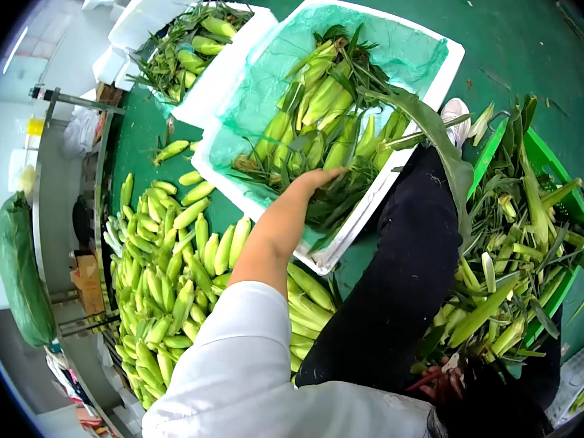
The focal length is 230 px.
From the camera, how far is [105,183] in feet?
5.446

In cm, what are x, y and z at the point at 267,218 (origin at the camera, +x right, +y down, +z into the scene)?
(-3.9, 0.0, 35.4)

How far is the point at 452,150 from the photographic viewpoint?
292mm

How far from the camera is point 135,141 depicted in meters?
1.208

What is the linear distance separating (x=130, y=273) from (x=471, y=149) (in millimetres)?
1612

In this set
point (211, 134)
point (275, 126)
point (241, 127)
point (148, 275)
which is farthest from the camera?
point (148, 275)

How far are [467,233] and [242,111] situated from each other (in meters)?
0.589

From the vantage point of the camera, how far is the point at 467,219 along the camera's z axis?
11.52 inches

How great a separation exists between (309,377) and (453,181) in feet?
1.375

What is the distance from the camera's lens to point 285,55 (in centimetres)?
50.2

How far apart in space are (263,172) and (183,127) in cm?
67.7

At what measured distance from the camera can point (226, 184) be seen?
1.648ft

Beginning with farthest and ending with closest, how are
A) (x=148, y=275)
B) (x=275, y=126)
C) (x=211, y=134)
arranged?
(x=148, y=275), (x=275, y=126), (x=211, y=134)

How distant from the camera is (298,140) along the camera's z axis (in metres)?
0.661

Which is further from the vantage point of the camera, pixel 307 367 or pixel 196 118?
pixel 196 118

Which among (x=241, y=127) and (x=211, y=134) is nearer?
(x=211, y=134)

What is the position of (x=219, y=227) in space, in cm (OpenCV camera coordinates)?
(-30.0, 3.5, 90.1)

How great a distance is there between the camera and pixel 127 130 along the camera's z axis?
1.268 meters

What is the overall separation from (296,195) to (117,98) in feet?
7.075

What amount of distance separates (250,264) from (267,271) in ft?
0.085

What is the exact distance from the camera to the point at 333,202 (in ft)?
1.933

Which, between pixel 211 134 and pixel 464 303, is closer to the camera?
pixel 464 303

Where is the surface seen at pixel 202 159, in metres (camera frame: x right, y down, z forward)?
(-0.230, -0.151, 0.528)
